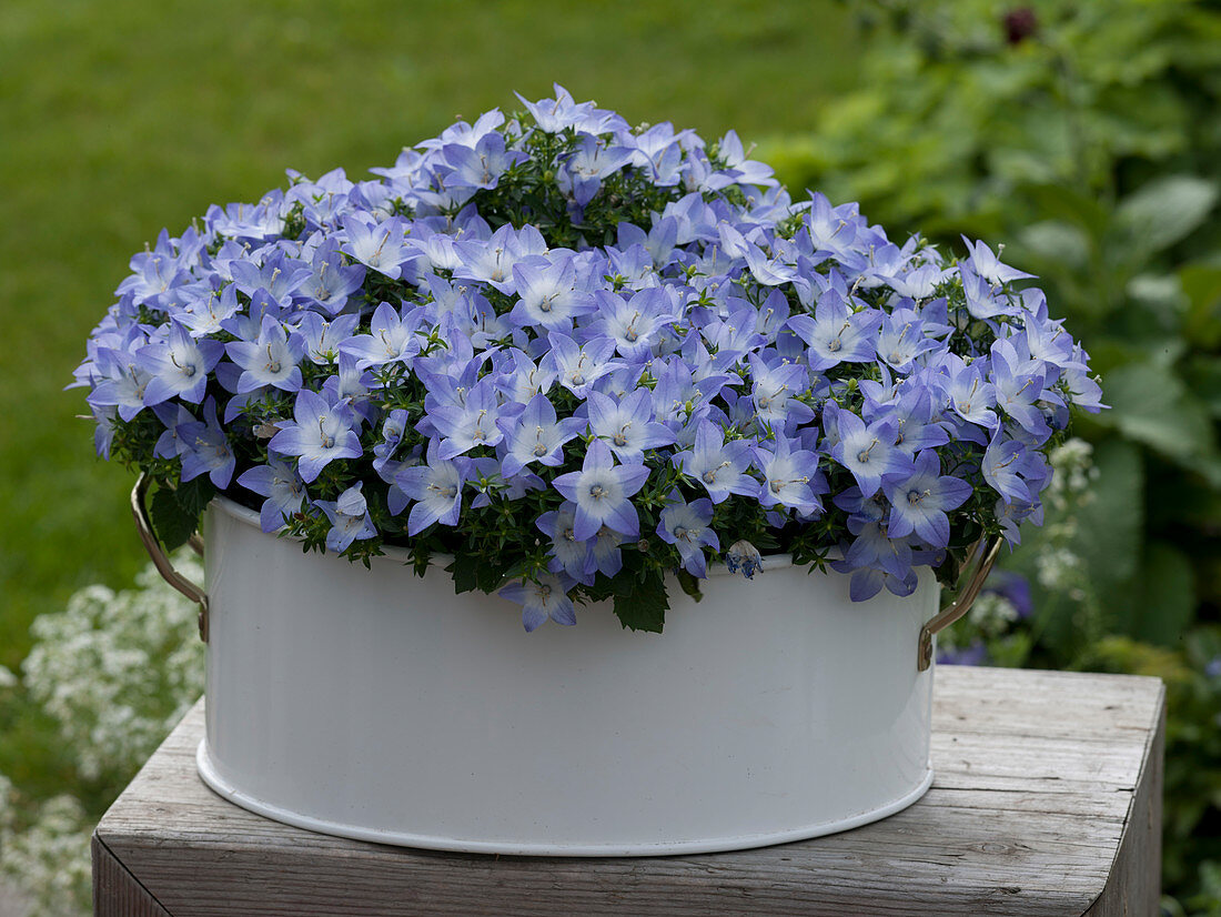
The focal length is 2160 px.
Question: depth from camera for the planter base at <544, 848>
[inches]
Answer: 40.9 inches.

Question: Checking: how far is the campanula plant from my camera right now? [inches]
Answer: 38.6 inches.

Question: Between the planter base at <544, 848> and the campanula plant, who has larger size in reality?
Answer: The campanula plant.

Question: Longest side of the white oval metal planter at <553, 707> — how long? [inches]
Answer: 13.5 inches.

